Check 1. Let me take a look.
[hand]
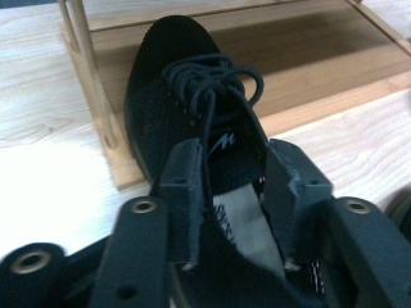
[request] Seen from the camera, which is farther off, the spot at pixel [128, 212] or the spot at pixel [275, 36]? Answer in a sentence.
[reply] My answer is the spot at pixel [275, 36].
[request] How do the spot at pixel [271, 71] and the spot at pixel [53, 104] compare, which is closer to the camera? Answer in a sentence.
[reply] The spot at pixel [53, 104] is the nearer one.
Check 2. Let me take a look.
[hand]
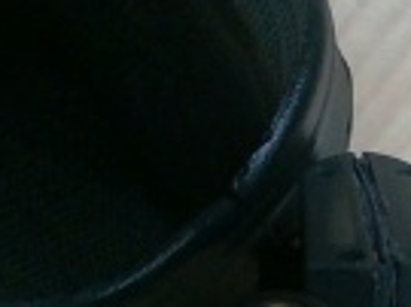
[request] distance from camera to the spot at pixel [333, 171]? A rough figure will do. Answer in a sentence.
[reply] It's 94 millimeters away.
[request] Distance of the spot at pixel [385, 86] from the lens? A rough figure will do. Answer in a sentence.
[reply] Its depth is about 128 millimeters.
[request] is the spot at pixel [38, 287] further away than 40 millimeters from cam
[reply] Yes
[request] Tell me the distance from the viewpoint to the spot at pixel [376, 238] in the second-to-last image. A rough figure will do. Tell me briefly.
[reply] Somewhere near 60 millimeters.
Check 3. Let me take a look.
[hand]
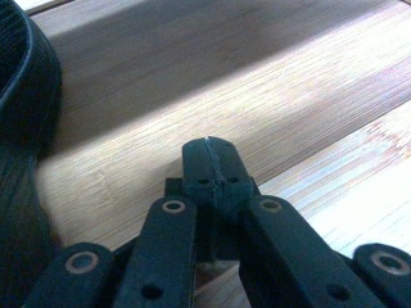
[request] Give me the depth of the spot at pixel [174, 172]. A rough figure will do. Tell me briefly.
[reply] Around 120 millimeters.
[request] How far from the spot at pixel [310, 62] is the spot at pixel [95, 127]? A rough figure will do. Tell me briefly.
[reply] Roughly 117 millimeters in a straight line.
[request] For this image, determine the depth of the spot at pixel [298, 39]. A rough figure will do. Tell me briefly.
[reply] Estimated at 163 millimeters.
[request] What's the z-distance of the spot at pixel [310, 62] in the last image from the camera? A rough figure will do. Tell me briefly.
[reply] About 153 millimeters.
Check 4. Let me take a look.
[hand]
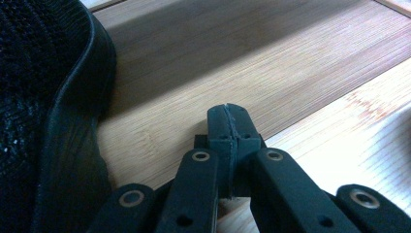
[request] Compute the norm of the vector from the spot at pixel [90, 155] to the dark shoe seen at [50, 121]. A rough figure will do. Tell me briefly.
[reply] Looks like 26 millimeters.
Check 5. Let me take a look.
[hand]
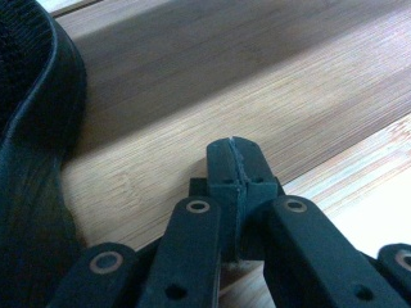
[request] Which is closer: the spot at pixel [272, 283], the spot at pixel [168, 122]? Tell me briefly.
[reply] the spot at pixel [272, 283]
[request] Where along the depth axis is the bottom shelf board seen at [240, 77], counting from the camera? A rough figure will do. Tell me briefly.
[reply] 148 millimeters or so.
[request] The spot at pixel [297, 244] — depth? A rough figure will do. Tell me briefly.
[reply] Roughly 59 millimeters.
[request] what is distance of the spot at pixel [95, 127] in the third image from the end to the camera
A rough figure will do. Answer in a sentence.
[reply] It's 134 millimeters away.
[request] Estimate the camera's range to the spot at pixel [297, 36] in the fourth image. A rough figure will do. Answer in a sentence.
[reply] That's 153 millimeters.
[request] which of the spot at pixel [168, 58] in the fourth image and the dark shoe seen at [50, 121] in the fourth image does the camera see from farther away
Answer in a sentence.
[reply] I think the spot at pixel [168, 58] in the fourth image.
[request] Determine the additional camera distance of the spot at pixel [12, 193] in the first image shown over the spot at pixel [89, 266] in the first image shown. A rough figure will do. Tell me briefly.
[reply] 161 millimeters behind.
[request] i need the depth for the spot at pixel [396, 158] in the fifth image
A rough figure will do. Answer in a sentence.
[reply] Its depth is about 115 millimeters.
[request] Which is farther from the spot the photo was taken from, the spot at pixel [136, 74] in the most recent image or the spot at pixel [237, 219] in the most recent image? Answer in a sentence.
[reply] I think the spot at pixel [136, 74] in the most recent image.
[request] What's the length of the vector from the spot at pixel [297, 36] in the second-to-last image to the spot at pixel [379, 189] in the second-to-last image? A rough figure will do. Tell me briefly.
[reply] About 109 millimeters apart.
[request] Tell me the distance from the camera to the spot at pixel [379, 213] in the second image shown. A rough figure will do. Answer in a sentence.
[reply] Its depth is about 85 millimeters.
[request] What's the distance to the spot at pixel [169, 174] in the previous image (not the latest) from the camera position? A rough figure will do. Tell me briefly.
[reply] 109 millimeters or so.
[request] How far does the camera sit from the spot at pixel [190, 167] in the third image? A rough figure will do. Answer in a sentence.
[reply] That's 85 millimeters.
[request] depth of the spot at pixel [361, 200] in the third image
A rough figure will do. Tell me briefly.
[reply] Estimated at 113 millimeters.
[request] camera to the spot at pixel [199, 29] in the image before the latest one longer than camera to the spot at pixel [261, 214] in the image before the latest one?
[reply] Yes
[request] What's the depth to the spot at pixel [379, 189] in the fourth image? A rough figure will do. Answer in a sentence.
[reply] The depth is 96 millimeters.
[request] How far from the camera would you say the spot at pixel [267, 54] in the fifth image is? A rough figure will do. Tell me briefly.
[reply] Around 155 millimeters.
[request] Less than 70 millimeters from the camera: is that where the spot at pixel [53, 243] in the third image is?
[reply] No
